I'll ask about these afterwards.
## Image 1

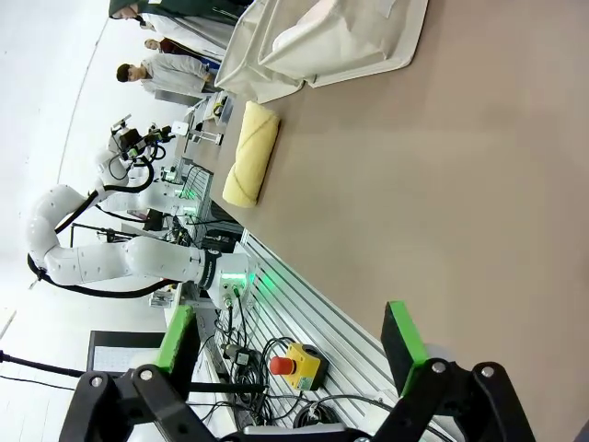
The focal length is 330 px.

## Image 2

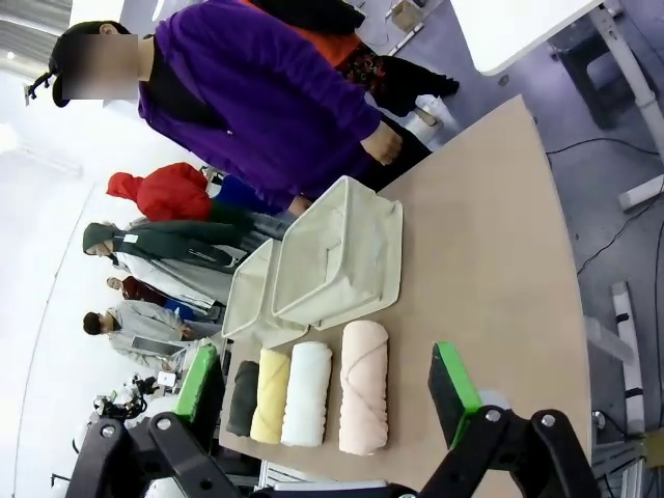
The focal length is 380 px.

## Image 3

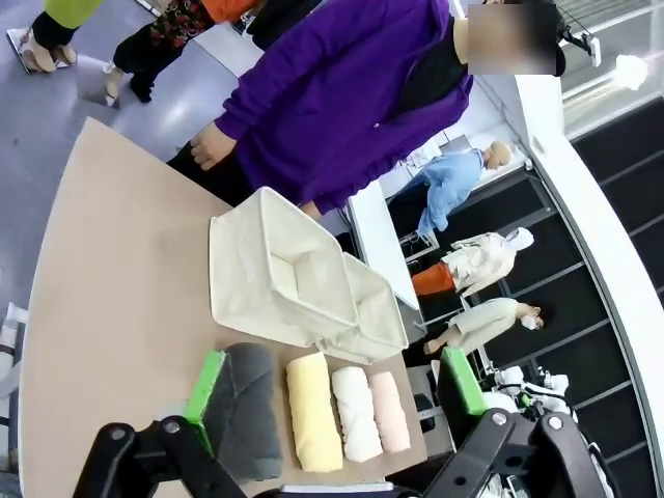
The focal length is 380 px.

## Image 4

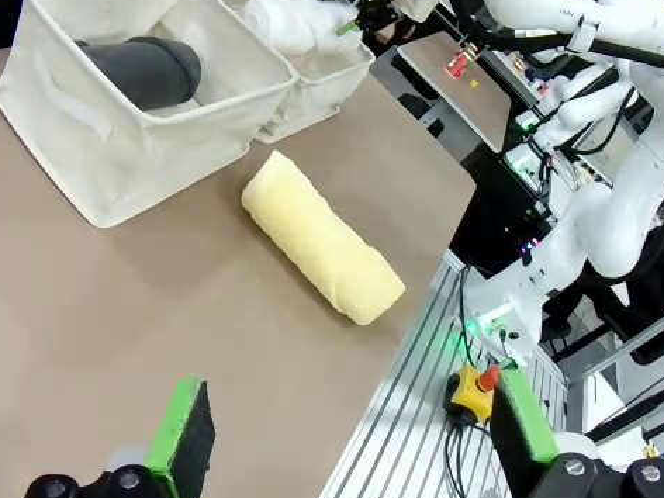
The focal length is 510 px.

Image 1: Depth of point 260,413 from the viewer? Seen from the camera, point 260,413 lies at a depth of 80.2cm.
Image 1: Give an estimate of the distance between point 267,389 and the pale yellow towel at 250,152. The direct distance between point 267,389 and the pale yellow towel at 250,152 works out to 59.6cm.
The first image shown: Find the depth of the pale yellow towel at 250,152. The depth of the pale yellow towel at 250,152 is 68.0cm.
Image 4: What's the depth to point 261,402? The camera is separated from point 261,402 by 45.4cm.
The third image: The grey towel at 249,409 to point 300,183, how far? The segment joining the grey towel at 249,409 and point 300,183 has a length of 55.3cm.
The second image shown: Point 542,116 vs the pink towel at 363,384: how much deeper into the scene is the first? Measured from the camera, point 542,116 sits behind the pink towel at 363,384 by 88.0cm.
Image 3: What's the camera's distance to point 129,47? In camera coordinates, point 129,47 has a depth of 138.6cm.
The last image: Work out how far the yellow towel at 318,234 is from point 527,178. In the real scene, the yellow towel at 318,234 and point 527,178 are separated by 171.9cm, point to point.
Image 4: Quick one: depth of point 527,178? From where the picture was taken, point 527,178 is about 203.6cm away.
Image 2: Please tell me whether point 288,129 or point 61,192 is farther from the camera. When point 288,129 and point 61,192 are compared by camera distance, the farther is point 61,192.
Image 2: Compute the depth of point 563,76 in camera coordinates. The distance between the lens and point 563,76 is 138.0cm.
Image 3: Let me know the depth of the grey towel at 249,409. The range from the camera to the grey towel at 249,409 is 48.8cm.
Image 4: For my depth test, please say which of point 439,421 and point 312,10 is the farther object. Given point 439,421 and point 312,10, the farther one from the lens is point 439,421.
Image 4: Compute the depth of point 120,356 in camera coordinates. Relative to the camera, point 120,356 sits at a depth of 39.1cm.
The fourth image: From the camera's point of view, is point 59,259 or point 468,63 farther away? Looking at point 468,63 and point 59,259, the one further back is point 468,63.
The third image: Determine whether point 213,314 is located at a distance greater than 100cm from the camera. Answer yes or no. no
